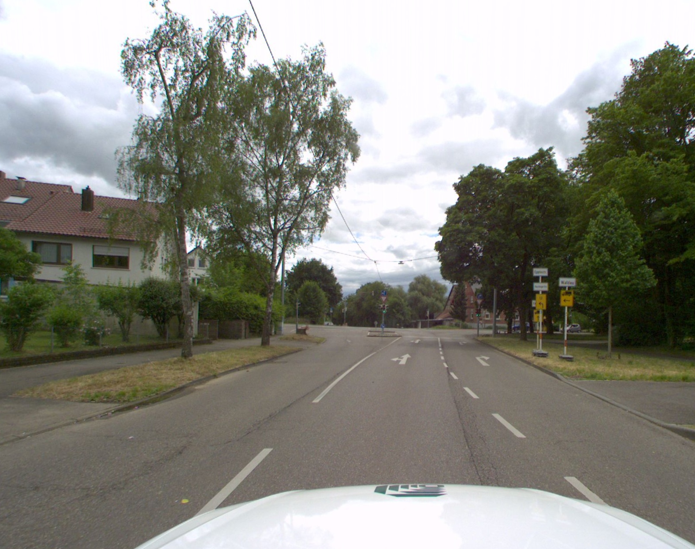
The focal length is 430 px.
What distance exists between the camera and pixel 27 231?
2795 cm

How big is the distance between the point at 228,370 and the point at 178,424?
21.4 feet

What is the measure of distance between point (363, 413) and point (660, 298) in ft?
87.0

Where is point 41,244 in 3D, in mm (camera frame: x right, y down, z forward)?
(-18030, -1541, 28763)

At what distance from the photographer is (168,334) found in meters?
20.5

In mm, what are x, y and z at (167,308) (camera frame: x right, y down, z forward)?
(-7748, 1588, 20020)

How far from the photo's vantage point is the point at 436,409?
23.7ft

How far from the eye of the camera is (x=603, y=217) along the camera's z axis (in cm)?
1596

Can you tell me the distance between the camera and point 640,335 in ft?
80.7

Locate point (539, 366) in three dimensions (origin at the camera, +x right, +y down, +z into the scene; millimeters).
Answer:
(6628, 3091, 13720)

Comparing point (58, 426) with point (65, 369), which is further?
point (65, 369)

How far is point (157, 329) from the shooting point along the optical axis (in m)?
20.5

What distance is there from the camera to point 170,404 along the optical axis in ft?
28.4

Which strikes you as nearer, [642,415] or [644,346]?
[642,415]

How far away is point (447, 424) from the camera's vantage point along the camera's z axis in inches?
240

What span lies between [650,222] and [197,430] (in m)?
21.5

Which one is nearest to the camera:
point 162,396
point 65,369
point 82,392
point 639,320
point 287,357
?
point 82,392

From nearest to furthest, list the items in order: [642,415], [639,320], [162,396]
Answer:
[642,415]
[162,396]
[639,320]

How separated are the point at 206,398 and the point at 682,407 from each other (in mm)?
9230

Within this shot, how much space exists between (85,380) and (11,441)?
4.71 meters

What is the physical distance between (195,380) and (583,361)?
12564 millimetres

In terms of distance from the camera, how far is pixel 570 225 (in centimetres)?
2861

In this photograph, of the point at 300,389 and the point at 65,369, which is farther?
the point at 65,369
